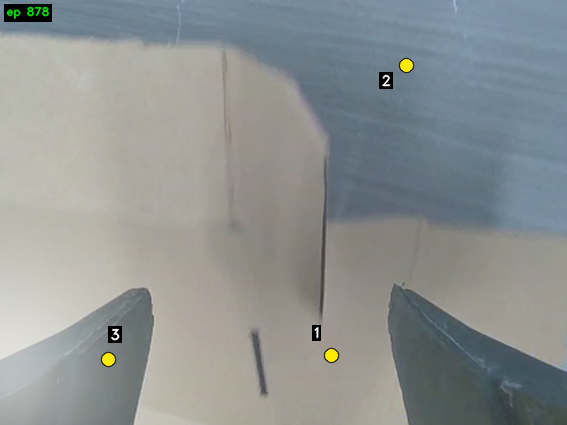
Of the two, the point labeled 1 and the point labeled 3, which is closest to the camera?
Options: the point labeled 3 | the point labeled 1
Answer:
the point labeled 3
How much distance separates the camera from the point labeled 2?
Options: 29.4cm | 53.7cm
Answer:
29.4cm
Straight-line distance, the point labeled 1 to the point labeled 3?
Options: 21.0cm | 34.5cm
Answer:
21.0cm
